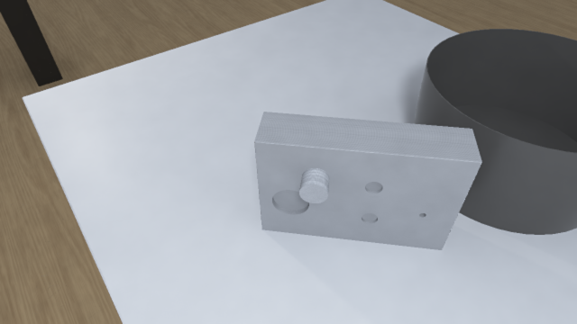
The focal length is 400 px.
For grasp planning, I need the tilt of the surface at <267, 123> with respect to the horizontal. Approx. 0 deg
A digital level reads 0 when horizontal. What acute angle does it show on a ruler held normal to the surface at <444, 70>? Approx. 2 deg
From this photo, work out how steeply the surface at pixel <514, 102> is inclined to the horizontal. Approx. 86 deg
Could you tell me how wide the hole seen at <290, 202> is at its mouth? Approx. 4cm
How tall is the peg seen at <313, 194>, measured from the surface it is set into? Approx. 2cm
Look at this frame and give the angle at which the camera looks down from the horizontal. Approx. 44 deg
